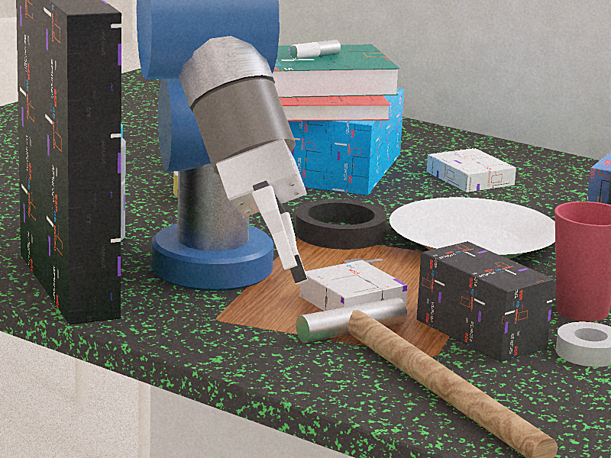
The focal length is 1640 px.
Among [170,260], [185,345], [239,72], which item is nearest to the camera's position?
[239,72]

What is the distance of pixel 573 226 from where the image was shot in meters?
1.603

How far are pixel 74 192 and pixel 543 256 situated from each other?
0.559 meters

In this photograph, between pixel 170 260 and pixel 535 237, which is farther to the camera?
pixel 535 237

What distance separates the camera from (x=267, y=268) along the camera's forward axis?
1.703 m

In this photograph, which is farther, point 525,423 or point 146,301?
point 146,301

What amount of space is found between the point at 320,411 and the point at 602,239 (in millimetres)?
361

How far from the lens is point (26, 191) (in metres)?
1.693

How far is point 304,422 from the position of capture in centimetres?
142.7

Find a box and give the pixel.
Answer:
[350,285]

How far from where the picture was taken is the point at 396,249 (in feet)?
5.941

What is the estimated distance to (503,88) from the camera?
2.224 metres

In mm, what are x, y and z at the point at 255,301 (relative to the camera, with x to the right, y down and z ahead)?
(-51, 74, 1651)

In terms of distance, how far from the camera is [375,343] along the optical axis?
1.527 meters

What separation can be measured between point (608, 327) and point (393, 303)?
0.682 ft

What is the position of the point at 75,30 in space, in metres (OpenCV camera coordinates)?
(-0.209, -0.180, 1.482)

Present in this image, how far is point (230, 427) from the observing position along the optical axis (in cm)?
268.1

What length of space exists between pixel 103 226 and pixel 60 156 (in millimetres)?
77
